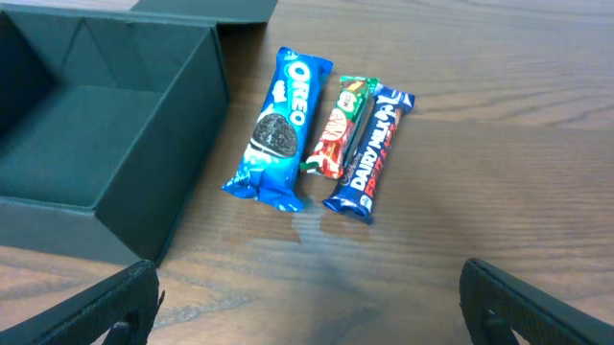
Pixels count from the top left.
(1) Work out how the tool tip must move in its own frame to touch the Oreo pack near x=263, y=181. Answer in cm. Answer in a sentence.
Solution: Move the gripper 2.9 centimeters left, 2.4 centimeters down and 12.0 centimeters forward.
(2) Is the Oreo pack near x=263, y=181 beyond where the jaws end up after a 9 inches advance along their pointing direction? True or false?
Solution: False
